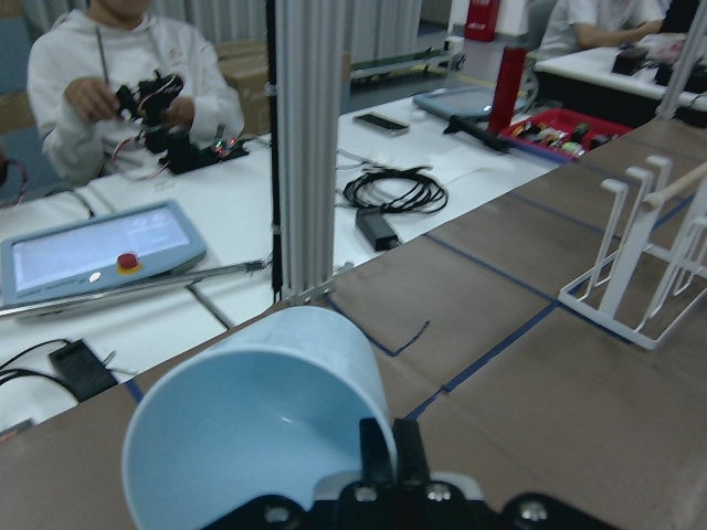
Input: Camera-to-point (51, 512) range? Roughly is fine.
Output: 0.43 metres
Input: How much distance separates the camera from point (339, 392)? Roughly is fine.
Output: 0.21 metres
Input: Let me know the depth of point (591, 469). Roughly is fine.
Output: 0.48 metres
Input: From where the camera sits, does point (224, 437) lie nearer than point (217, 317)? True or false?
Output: true
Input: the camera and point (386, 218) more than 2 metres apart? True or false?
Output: false
